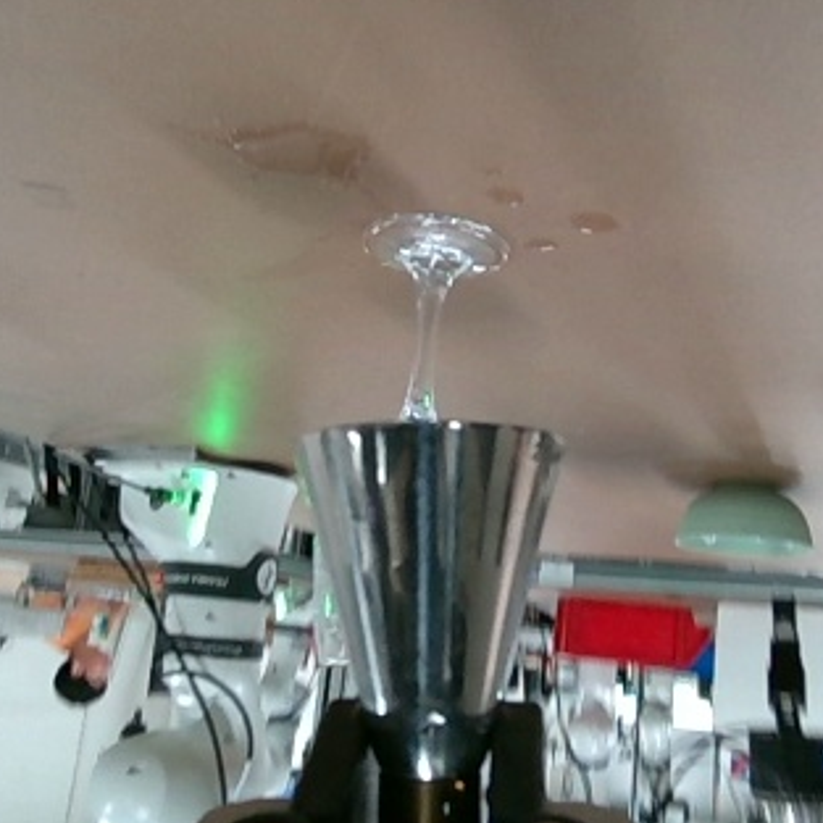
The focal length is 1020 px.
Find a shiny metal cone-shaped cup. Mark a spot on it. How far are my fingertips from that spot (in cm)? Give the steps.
Where the fingertips would meet: pixel (430, 798), depth: about 16.4 cm
Shiny metal cone-shaped cup: pixel (429, 508), depth: about 13.6 cm
Ahead = object depth - fingertip depth = 13.6 - 16.4 = -2.8 cm
Right of the fingertips: about 0.2 cm
Down from the fingertips: about -5.0 cm
Distance = sqrt(ahead^2 + right^2 + down^2) = sqrt((-2.8)^2 + 0.2^2 + (-5.0)^2) = 5.7 cm
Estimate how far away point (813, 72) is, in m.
0.32
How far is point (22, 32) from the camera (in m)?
0.34
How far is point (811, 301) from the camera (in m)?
0.51
